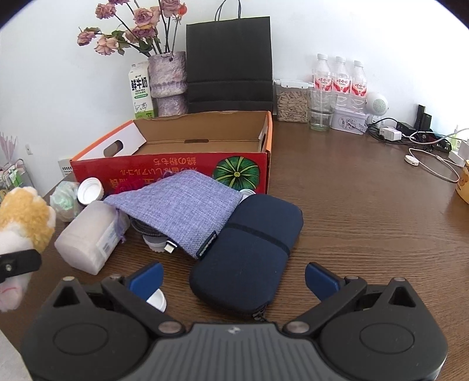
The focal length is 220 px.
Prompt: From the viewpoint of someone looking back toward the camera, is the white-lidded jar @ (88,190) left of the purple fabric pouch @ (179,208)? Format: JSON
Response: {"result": "no"}

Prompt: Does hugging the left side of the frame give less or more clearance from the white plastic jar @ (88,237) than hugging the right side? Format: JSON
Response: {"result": "less"}

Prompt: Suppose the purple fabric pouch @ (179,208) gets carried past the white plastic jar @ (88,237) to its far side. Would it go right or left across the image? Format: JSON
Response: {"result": "left"}

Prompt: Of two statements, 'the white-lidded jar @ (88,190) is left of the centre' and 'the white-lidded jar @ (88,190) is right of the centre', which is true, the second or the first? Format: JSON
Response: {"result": "the first"}

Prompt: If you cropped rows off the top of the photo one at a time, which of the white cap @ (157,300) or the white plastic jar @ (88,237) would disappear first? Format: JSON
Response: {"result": "the white plastic jar"}

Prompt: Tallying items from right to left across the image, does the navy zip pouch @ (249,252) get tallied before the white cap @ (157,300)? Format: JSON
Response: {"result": "yes"}

